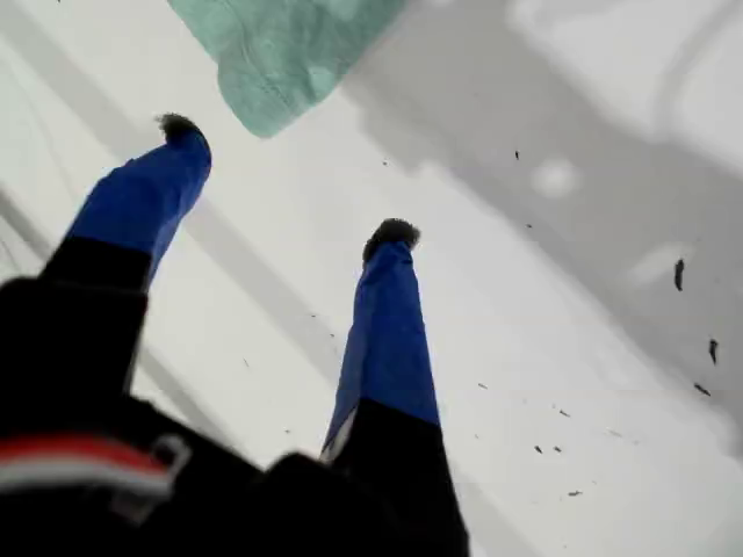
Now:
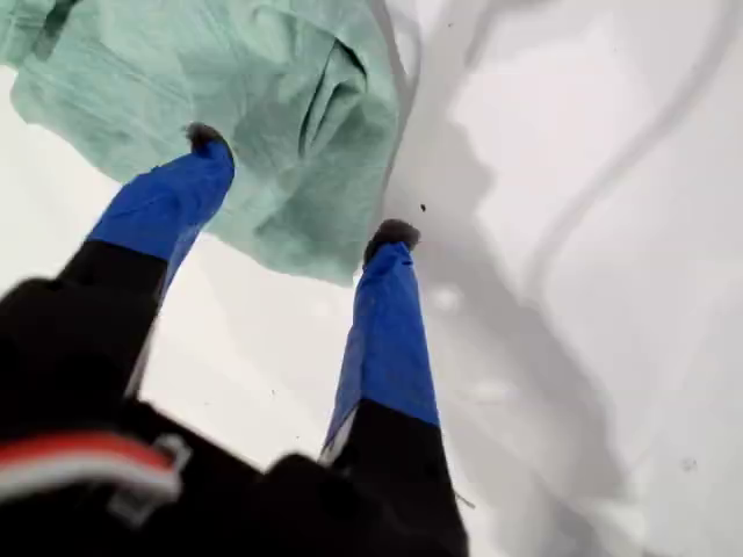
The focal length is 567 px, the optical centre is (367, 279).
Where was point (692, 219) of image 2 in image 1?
out of view
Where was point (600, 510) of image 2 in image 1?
out of view
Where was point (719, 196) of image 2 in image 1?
out of view
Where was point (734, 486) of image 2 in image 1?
out of view
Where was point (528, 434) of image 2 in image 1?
out of view
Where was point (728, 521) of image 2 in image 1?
out of view
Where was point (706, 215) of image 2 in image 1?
out of view
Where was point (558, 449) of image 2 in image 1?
out of view
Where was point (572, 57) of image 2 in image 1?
out of view
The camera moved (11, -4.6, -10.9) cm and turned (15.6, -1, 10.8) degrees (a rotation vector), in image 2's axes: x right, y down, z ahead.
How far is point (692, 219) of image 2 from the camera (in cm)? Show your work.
Same point in image 1: out of view, so can't triangulate
Depth by eye ≈ 19.5 cm
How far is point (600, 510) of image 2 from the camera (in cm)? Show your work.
Same point in image 1: out of view, so can't triangulate
Depth by eye ≈ 25.4 cm
